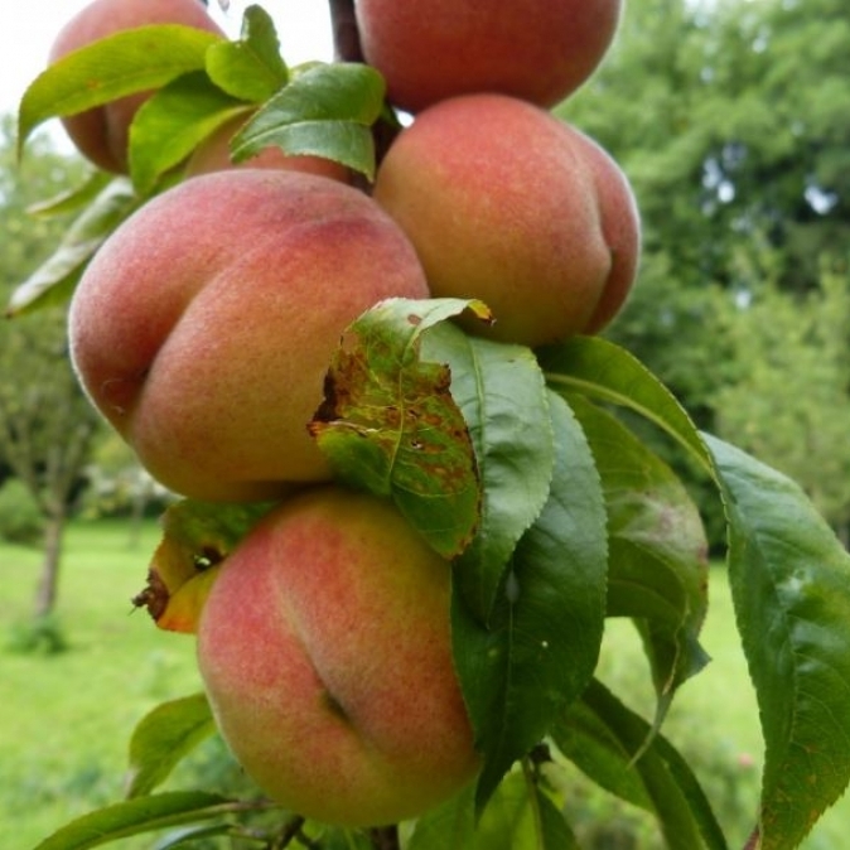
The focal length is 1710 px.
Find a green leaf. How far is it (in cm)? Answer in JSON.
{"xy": [539, 614], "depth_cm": 35.4}
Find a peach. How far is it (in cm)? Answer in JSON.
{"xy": [231, 323], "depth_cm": 36.0}
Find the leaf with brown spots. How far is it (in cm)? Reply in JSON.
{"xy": [401, 420], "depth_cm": 34.4}
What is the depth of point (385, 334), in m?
0.333
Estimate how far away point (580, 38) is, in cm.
41.6
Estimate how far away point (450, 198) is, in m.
0.389
